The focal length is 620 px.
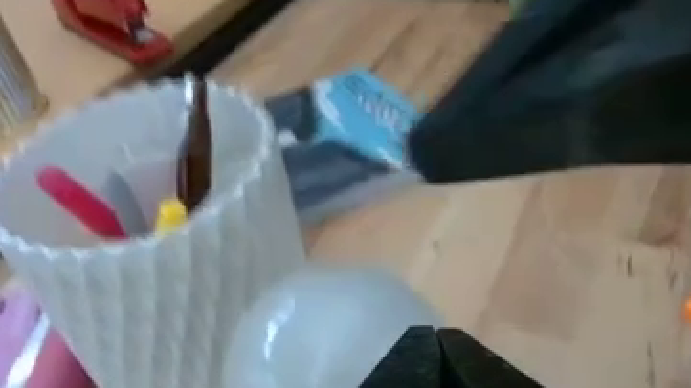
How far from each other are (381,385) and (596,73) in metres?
0.082

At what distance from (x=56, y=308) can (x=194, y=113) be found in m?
0.093

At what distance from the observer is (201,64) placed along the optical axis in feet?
1.873

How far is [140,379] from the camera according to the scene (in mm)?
253

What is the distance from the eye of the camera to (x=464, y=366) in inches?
3.35

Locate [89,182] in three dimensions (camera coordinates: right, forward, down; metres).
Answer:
(-0.116, 0.285, -0.005)

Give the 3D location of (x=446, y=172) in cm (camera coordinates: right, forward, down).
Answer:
(2.2, 13.7, -0.4)

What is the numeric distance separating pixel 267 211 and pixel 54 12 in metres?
0.606

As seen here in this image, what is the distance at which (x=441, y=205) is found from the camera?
0.389 meters

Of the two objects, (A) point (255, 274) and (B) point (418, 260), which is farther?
(B) point (418, 260)

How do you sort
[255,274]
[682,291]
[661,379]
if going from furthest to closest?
[682,291], [661,379], [255,274]

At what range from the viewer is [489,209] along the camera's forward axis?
37.9 centimetres

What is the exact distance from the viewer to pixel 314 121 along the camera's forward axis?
1.530 ft

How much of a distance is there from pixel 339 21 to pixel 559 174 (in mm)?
305

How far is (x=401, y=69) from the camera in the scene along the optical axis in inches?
20.82

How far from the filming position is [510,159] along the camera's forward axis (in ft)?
0.447

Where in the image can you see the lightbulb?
(320,358)

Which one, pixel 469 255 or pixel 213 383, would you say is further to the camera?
pixel 469 255
